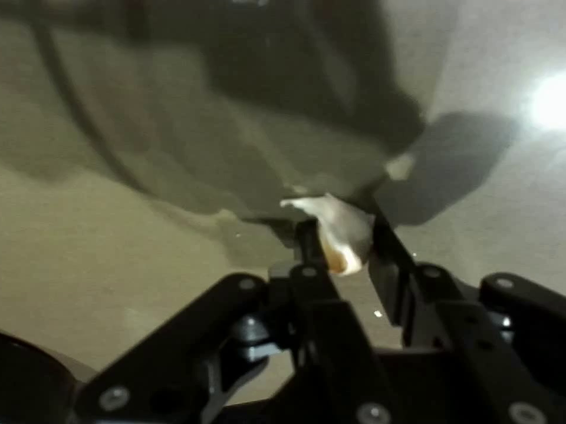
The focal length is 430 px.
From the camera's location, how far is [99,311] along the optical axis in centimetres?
21.9

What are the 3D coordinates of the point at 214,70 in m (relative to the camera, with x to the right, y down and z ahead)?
(-0.019, -0.039, 0.118)

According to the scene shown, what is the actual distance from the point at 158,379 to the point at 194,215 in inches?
3.29

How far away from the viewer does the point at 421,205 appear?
15.4cm

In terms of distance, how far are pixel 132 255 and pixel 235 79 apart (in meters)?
0.097

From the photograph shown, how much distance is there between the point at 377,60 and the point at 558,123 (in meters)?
0.058

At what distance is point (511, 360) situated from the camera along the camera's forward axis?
0.086m

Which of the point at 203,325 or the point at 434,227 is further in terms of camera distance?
the point at 434,227

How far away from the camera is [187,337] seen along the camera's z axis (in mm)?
97

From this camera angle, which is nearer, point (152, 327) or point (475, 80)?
point (475, 80)

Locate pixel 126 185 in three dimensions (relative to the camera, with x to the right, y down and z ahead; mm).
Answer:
(-56, -9, 152)

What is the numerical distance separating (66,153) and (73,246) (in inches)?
2.09

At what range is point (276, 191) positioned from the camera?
15.1 cm

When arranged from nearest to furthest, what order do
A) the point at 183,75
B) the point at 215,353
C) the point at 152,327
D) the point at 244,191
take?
the point at 215,353 → the point at 183,75 → the point at 244,191 → the point at 152,327

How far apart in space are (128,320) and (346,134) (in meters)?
0.159

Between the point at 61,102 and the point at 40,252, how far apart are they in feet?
0.277

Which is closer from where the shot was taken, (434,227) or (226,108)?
(226,108)

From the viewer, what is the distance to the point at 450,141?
133 millimetres

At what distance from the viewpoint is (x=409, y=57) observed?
114 mm

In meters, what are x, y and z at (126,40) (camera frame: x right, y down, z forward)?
(-0.041, -0.045, 0.113)

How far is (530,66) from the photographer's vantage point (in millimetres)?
115

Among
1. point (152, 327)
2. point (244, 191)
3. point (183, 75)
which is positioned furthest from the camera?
point (152, 327)

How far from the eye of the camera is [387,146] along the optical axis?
135 mm
